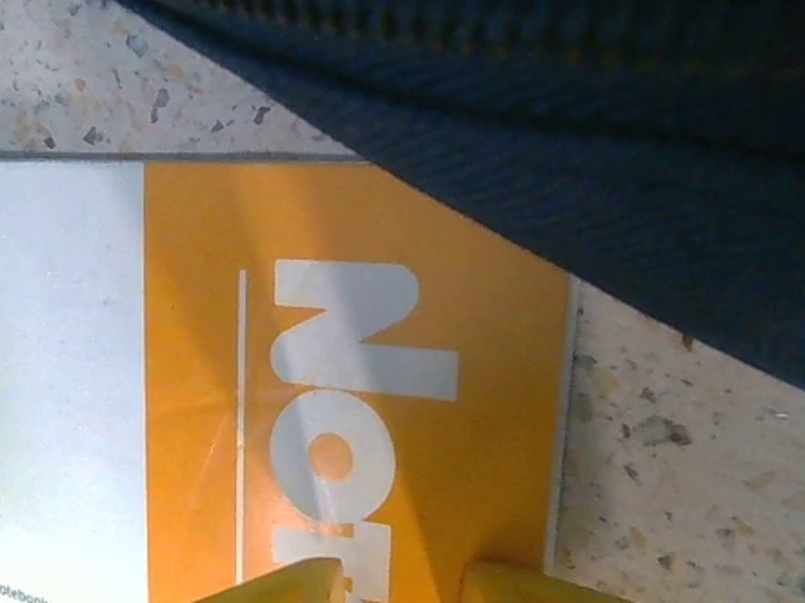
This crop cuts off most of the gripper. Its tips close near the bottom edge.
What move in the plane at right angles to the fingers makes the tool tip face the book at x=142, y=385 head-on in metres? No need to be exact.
left: 0.04 m, up: 0.02 m
